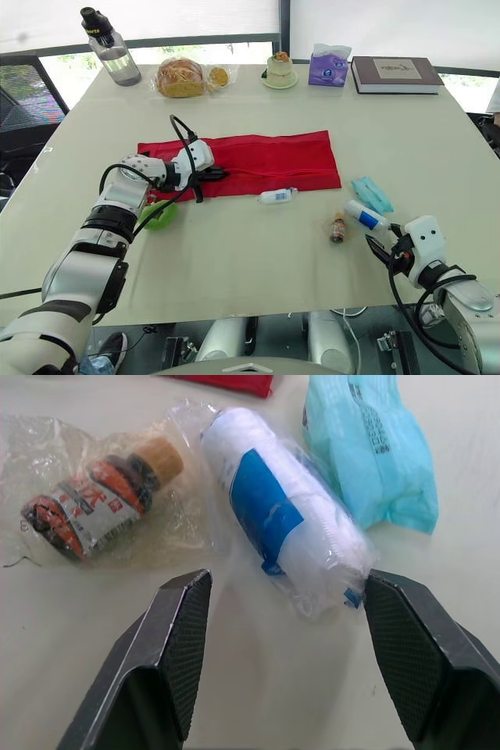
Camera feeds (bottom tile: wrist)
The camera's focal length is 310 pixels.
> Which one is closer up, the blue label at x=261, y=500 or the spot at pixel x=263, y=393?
the blue label at x=261, y=500
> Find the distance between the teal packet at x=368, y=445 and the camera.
0.128 m
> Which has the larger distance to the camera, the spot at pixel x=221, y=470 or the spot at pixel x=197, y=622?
the spot at pixel x=221, y=470
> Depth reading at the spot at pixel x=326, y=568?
0.096 m
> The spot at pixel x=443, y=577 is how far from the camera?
0.119 m
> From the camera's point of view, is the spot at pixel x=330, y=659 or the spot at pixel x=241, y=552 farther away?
the spot at pixel x=241, y=552
